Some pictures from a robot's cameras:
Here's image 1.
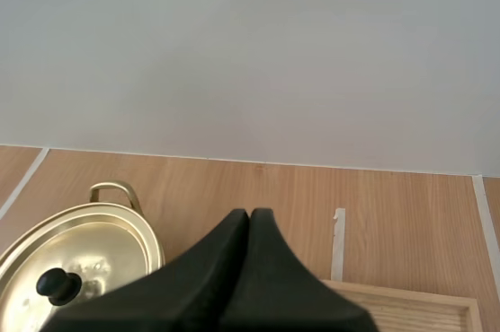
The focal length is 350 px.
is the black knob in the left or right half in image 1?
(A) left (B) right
A

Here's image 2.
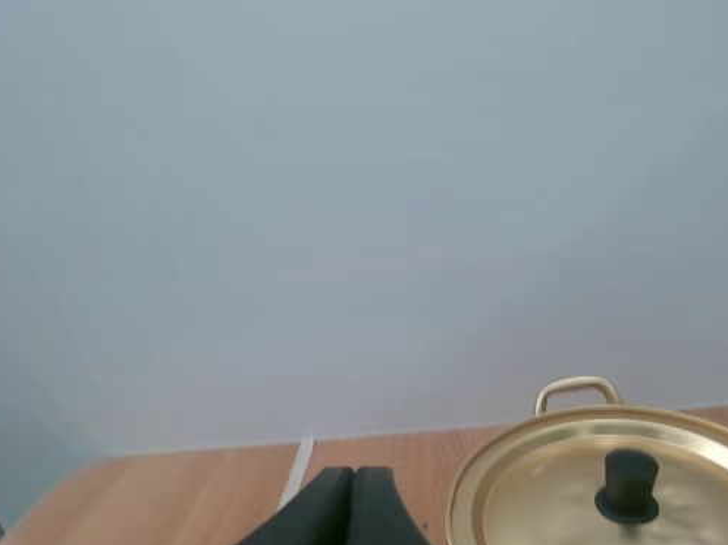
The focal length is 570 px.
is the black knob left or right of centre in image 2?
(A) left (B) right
B

